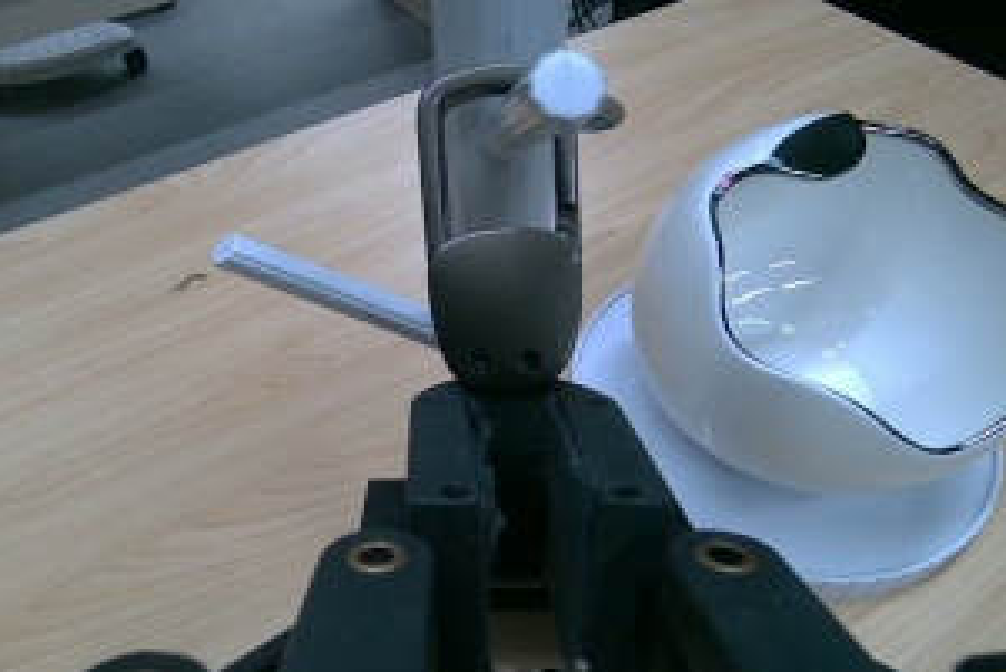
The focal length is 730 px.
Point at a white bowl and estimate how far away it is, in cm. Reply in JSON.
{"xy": [860, 315], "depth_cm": 29.5}
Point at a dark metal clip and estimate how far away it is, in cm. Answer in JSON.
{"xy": [499, 252], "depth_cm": 10.7}
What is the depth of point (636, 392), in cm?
30.3
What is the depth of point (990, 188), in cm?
40.3
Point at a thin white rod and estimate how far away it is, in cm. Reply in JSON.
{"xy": [322, 285], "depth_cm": 14.2}
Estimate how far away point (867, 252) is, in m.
0.286
